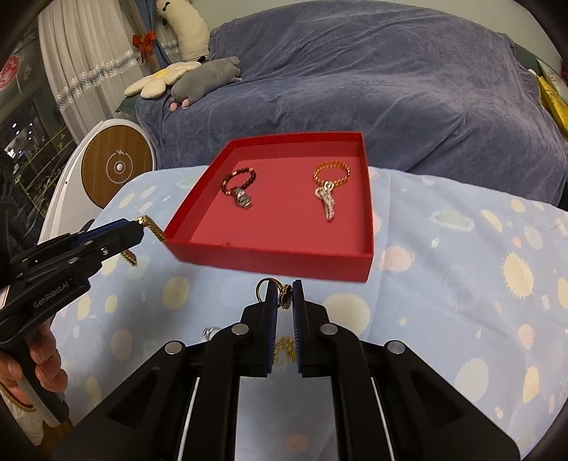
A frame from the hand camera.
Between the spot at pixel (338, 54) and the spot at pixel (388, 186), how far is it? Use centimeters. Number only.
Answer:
91.8
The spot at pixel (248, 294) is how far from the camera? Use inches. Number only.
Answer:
8.8
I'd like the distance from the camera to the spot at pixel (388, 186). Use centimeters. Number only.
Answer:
28.6
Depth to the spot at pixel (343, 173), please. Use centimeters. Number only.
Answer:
32.4
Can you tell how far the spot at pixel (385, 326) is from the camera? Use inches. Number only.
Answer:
6.8
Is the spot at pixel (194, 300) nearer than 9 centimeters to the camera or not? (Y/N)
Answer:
N
